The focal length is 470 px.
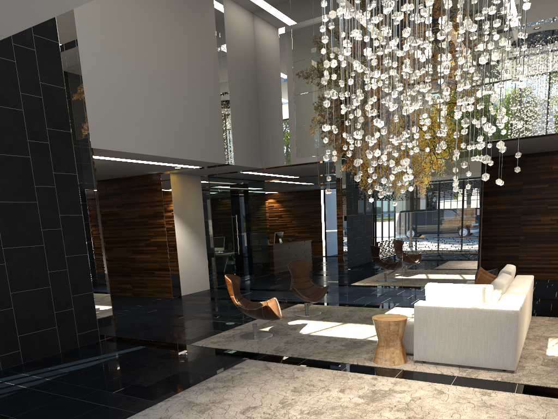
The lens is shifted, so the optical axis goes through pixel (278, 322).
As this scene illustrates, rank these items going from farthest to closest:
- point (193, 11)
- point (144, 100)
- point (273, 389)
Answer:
point (193, 11) → point (144, 100) → point (273, 389)

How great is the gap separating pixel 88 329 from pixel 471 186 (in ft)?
22.9

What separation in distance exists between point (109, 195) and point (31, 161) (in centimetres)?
544

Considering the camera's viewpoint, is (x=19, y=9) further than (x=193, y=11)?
No

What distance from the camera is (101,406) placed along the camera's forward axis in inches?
177

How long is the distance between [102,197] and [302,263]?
594 centimetres

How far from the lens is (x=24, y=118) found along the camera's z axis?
5.92m

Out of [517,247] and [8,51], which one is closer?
[8,51]

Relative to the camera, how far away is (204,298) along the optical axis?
10681 millimetres

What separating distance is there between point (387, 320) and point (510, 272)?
84.6 inches

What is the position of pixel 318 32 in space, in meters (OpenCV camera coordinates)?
(0.71, -5.18, 8.40)

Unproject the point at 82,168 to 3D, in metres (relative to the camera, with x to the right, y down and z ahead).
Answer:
(-2.80, -2.19, 6.67)

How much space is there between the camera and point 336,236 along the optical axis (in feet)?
64.8

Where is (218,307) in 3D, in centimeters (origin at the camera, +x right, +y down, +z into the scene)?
(-122, -30, 942)

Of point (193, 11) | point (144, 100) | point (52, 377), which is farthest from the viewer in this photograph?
point (193, 11)

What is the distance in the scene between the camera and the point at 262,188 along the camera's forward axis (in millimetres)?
13915

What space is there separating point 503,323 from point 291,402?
2283 millimetres

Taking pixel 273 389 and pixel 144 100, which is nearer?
pixel 273 389

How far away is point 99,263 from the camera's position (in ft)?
23.1

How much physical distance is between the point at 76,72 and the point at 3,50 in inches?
39.3

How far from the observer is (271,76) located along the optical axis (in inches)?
394

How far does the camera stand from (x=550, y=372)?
15.6 feet

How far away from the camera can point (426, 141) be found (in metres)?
7.87
